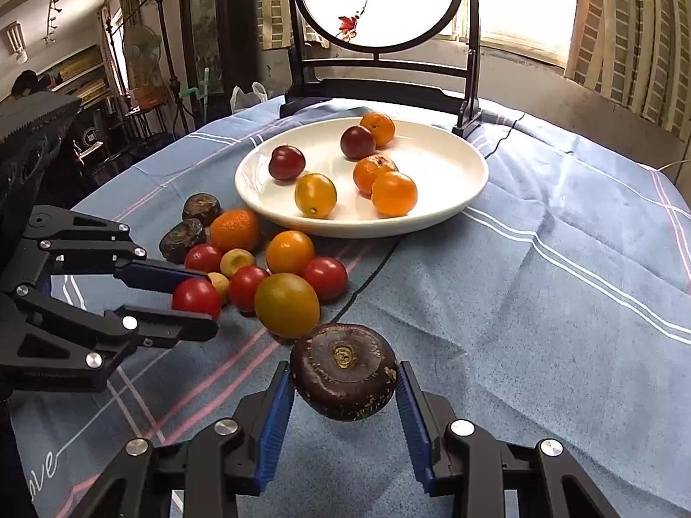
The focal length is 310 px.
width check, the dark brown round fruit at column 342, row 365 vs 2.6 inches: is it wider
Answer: No
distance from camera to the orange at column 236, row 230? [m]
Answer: 0.224 meters
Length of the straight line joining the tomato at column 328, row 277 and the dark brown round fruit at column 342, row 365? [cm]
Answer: 9.2 centimeters
